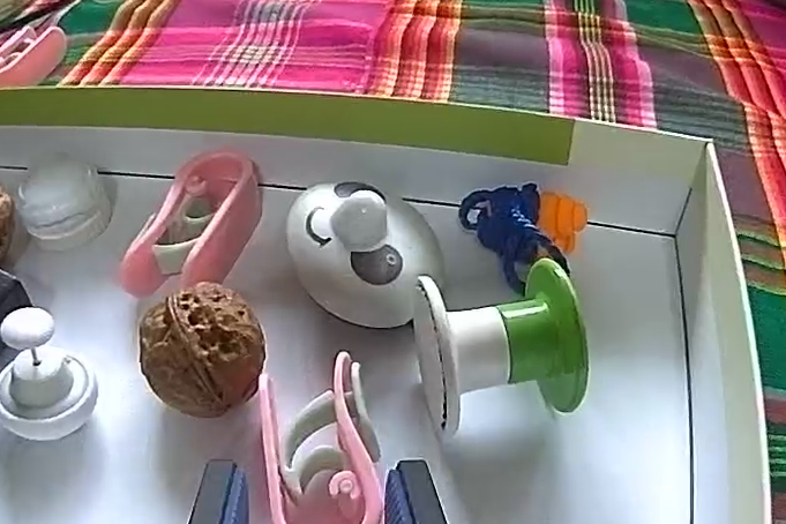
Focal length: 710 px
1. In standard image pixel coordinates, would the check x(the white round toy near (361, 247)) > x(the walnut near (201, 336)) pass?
yes
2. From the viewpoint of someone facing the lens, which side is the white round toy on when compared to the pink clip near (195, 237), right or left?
left
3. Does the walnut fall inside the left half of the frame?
yes
